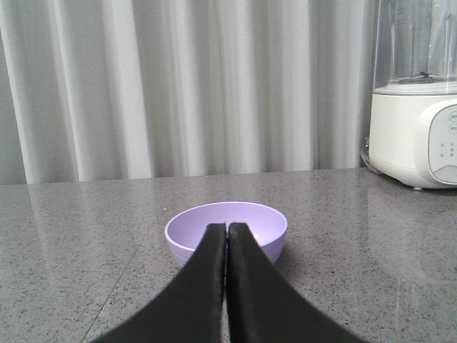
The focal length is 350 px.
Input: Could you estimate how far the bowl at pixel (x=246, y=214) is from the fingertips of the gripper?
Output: 12.9 in, roughly.
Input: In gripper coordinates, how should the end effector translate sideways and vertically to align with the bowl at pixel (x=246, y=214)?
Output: Move 1.0 in to the right and 6.0 in down.
